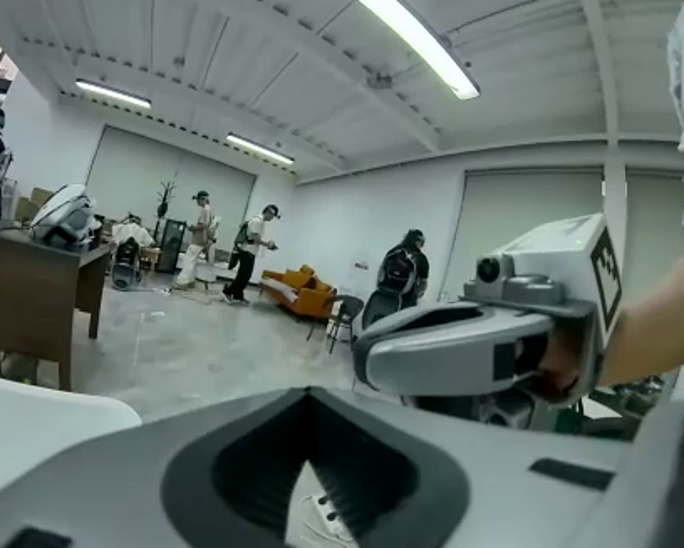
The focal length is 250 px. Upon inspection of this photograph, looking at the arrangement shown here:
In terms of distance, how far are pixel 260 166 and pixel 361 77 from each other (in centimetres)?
352.5

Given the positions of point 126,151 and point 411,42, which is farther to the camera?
point 126,151

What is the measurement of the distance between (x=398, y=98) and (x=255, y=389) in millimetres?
3055

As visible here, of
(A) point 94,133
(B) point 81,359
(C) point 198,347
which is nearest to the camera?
(B) point 81,359

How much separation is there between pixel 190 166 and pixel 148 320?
359.8cm

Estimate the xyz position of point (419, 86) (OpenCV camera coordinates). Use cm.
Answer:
(82.3, -182.6, 214.0)

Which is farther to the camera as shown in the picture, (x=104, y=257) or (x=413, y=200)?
(x=413, y=200)

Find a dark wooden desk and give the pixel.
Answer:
(41, 300)

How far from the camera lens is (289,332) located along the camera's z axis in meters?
3.207

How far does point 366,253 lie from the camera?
12.955 feet

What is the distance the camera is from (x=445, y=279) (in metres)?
3.079

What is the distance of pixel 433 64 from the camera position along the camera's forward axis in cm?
147.1

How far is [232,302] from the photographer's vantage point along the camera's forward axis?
12.320ft

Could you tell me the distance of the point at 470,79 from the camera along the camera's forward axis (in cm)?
152.5

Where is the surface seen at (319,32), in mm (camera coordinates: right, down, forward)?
(-114, -2054, 1649)

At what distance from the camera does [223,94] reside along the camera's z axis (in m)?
2.744

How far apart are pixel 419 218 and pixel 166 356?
3312 mm

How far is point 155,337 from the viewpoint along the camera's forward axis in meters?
1.764
